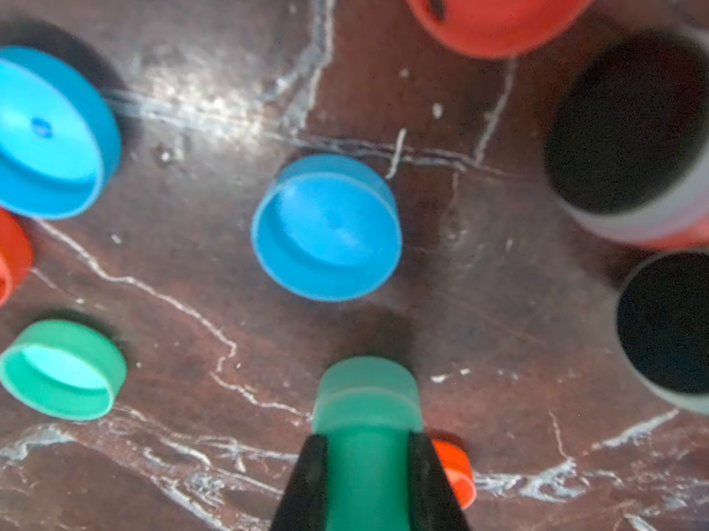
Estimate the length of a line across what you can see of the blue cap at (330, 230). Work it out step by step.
Actual span: about 2.7 cm
Opposite edges: (286, 288), (375, 173)
Span in pixels = sqrt((375 - 286)^2 + (288 - 173)^2) = 145 px
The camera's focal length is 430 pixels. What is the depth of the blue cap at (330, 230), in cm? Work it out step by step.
Depth = focal length * actual span / span in pixels = 430 * 2.7 / 145 = 8.0 cm
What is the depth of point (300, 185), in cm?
7.6
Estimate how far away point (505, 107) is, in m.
0.07
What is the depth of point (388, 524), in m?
0.07
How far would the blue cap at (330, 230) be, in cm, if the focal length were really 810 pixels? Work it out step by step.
Depth = focal length * actual span / span in pixels = 810 * 2.7 / 145 = 15.1 cm
